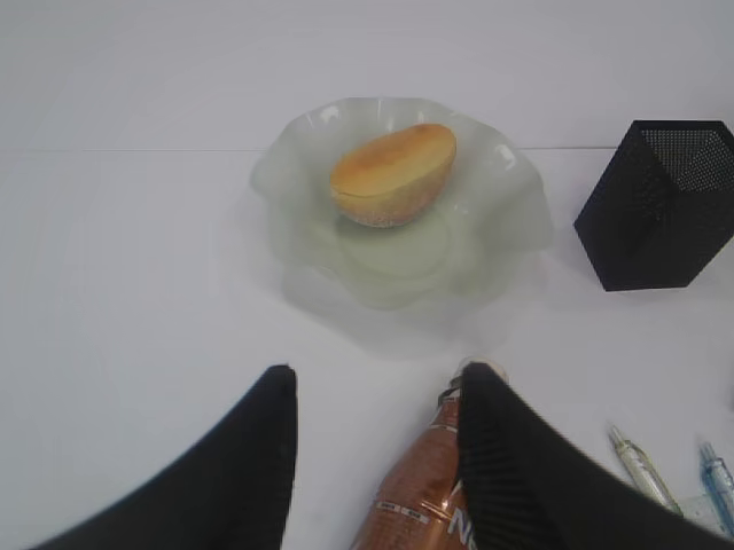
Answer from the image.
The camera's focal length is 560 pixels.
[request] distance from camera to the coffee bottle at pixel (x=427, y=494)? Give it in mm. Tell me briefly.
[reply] The distance between the lens and the coffee bottle at pixel (x=427, y=494) is 272 mm.
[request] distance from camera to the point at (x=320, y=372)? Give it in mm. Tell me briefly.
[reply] The distance between the lens and the point at (x=320, y=372) is 369 mm.
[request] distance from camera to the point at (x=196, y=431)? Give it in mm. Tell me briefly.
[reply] The distance between the lens and the point at (x=196, y=431) is 337 mm.
